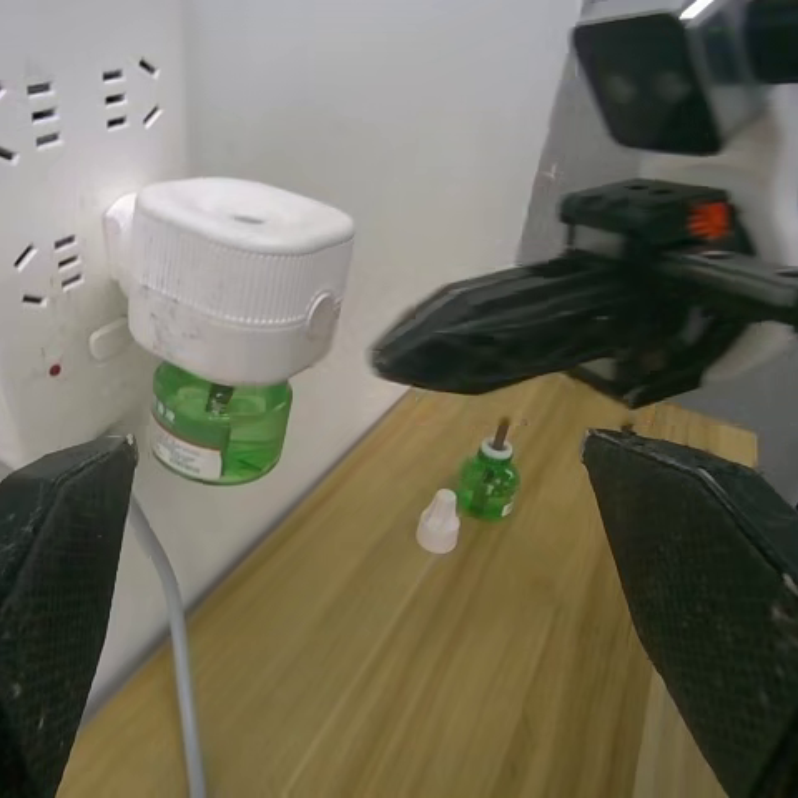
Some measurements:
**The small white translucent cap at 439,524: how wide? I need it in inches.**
1.0

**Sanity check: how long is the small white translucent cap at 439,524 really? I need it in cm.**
4.1

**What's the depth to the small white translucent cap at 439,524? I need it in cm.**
41.6

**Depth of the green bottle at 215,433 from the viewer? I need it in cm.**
19.8

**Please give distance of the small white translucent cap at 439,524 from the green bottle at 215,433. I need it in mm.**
255

